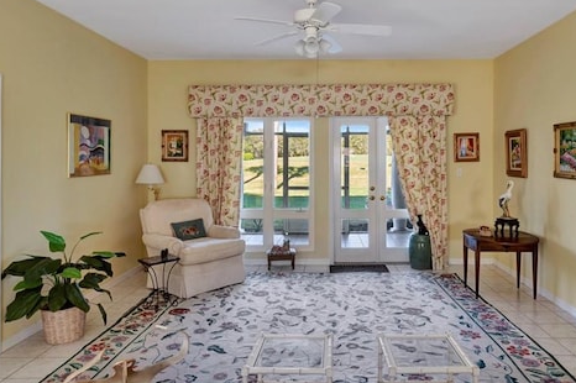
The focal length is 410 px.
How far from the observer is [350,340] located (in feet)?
10.8

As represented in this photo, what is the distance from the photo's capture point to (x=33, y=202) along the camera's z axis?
3637 mm

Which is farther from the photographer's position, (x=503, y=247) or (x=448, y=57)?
(x=448, y=57)

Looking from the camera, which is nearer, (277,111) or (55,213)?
(55,213)

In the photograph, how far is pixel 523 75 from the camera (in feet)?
14.5

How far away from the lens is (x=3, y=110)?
10.8 feet

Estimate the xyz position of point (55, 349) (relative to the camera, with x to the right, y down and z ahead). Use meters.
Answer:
(-1.77, 1.20, 3.34)

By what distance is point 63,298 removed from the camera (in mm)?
3353

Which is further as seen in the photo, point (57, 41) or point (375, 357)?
point (57, 41)

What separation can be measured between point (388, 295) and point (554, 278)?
1.66 meters

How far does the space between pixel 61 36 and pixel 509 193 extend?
4.65 metres

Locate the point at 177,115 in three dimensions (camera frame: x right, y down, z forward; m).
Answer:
(-1.49, -1.04, 5.67)

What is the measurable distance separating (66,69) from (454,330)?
4.23m

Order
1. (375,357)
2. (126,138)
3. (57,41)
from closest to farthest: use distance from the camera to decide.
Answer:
(375,357), (57,41), (126,138)

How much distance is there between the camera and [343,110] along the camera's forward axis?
534 cm

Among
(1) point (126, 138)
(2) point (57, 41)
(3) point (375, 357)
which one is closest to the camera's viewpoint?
(3) point (375, 357)

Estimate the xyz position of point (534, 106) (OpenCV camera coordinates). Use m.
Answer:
(2.70, -0.92, 4.21)

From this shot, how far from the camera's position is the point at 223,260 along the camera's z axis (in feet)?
15.5

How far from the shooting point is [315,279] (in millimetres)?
4989

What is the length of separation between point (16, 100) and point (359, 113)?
3.64m

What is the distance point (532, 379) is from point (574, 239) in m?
1.66

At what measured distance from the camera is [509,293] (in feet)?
14.0

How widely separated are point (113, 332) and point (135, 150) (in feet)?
8.25
